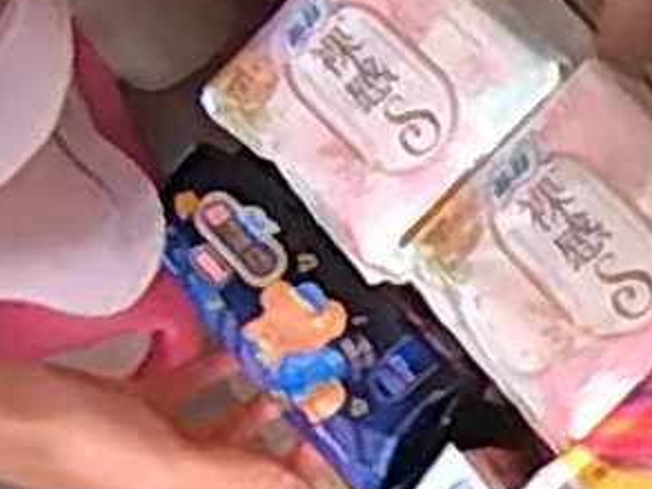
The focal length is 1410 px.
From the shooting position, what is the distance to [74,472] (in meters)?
0.53

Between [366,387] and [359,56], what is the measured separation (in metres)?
0.12

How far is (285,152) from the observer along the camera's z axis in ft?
1.70

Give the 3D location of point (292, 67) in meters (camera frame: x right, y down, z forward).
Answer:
(-0.012, -0.065, 0.520)

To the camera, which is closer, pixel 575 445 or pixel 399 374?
pixel 575 445

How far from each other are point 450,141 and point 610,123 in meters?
0.06

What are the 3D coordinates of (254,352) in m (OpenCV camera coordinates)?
(-0.026, 0.040, 0.548)

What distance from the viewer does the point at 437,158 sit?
49.2 centimetres

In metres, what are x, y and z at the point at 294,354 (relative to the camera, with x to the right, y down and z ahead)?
(-0.011, 0.041, 0.540)

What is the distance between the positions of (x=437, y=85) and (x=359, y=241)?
0.06m

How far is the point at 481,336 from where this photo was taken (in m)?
0.49

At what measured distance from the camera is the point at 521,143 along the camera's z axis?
0.49m

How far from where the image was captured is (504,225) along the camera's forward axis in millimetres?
484

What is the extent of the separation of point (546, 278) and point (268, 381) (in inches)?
4.96

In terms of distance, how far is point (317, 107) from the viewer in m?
0.51

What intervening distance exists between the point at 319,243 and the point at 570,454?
14.1cm

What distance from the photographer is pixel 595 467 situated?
0.46m

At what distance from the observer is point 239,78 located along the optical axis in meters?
0.53

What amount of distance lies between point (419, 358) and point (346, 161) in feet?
0.26

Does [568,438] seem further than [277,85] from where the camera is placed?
No
